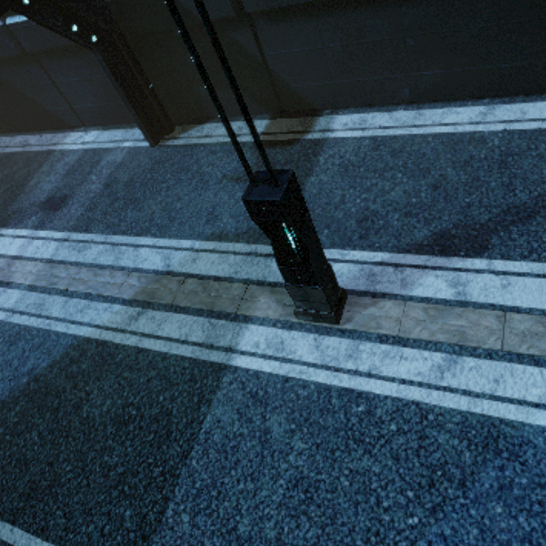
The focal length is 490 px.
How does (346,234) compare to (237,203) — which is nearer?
(346,234)

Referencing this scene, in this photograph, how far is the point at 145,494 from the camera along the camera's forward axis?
6313mm

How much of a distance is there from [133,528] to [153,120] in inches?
338

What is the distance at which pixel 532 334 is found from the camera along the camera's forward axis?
593 centimetres

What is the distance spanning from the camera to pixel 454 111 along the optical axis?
893 cm

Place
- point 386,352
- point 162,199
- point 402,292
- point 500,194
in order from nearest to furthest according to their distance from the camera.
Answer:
point 386,352, point 402,292, point 500,194, point 162,199

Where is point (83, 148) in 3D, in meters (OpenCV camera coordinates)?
(-4.89, -3.24, 12.70)

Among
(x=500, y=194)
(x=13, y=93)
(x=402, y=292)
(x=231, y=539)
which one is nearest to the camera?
(x=231, y=539)

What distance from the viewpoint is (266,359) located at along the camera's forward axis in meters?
6.97

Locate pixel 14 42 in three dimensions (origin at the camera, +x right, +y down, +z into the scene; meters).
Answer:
(-6.05, -5.42, 11.46)

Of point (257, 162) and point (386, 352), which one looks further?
point (257, 162)

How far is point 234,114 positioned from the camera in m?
11.2

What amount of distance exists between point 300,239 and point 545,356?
125 inches

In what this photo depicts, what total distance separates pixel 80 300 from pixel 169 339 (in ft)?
7.78

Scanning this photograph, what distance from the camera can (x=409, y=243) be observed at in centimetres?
740

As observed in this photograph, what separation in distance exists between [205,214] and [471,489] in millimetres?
6380

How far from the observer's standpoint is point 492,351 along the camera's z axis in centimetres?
601

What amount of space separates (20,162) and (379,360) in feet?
38.0

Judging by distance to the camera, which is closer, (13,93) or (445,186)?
(445,186)

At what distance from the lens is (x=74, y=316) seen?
8.82m

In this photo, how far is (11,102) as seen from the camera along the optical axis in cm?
1359

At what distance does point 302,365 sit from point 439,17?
6.04 m

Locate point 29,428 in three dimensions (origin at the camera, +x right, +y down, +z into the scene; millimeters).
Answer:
(-3702, 2358, 7576)
